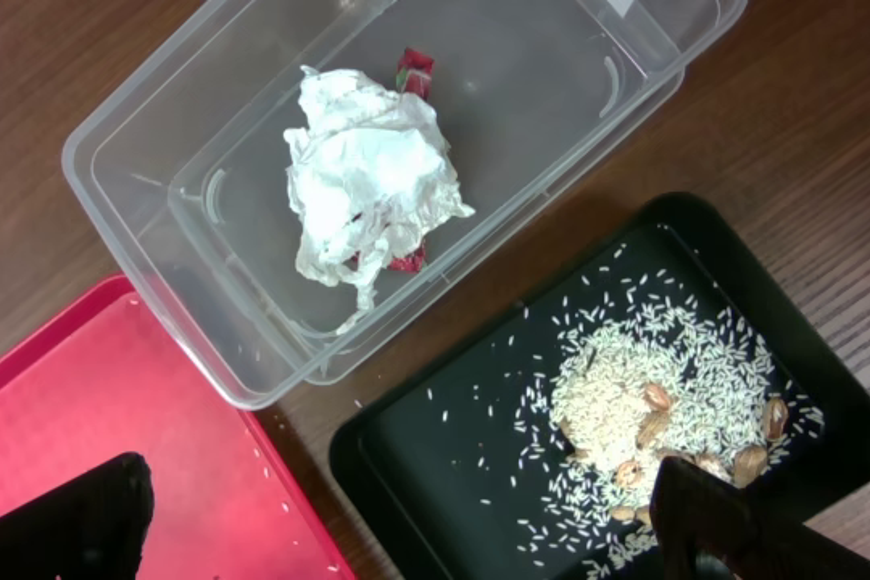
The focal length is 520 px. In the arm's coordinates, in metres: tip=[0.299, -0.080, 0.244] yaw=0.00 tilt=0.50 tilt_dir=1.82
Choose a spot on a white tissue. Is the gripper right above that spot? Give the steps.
White tissue: at (371, 171)
Spot straight below the gripper: (454, 361)
Error right in the picture: about -0.047 m
Error up in the picture: about 0.116 m
Picture right, in the arm's axes = (cos(yaw), sin(yaw)) = (cos(0.00), sin(0.00)) = (1.000, 0.000)
Picture up, in the arm's axes = (-sin(yaw), cos(yaw)) = (0.000, 1.000)
Move = error right * picture right + error up * picture up = -0.047 * (1.000, 0.000) + 0.116 * (0.000, 1.000) = (-0.047, 0.116) m
Target = tip + move = (0.299, -0.080) + (-0.047, 0.116) = (0.252, 0.036) m
Distance to move = sqrt((-0.047)^2 + 0.116^2) = 0.125 m
Lined up (within 0.02 m)? 0.125 >= 0.02, so no
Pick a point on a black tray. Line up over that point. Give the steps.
Black tray: at (414, 482)
Spot straight below the gripper: (454, 361)
Error right in the picture: about -0.027 m
Error up in the picture: about -0.082 m
Picture right, in the arm's axes = (cos(yaw), sin(yaw)) = (cos(0.00), sin(0.00)) = (1.000, 0.000)
Picture up, in the arm's axes = (-sin(yaw), cos(yaw)) = (0.000, 1.000)
Move = error right * picture right + error up * picture up = -0.027 * (1.000, 0.000) + (-0.082) * (0.000, 1.000) = (-0.027, -0.082) m
Target = tip + move = (0.299, -0.080) + (-0.027, -0.082) = (0.272, -0.162) m
Distance to move = sqrt((-0.027)^2 + (-0.082)^2) = 0.086 m
Already lined up (within 0.02 m)? 0.086 >= 0.02, so no
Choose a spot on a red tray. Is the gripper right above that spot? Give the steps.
Red tray: at (95, 393)
Spot straight below the gripper: (454, 361)
Error right in the picture: about -0.266 m
Error up in the picture: about -0.029 m
Picture right, in the arm's axes = (cos(yaw), sin(yaw)) = (cos(0.00), sin(0.00)) = (1.000, 0.000)
Picture up, in the arm's axes = (-sin(yaw), cos(yaw)) = (0.000, 1.000)
Move = error right * picture right + error up * picture up = -0.266 * (1.000, 0.000) + (-0.029) * (0.000, 1.000) = (-0.266, -0.029) m
Target = tip + move = (0.299, -0.080) + (-0.266, -0.029) = (0.033, -0.109) m
Distance to move = sqrt((-0.266)^2 + (-0.029)^2) = 0.268 m
Lined up (within 0.02 m)? 0.268 >= 0.02, so no
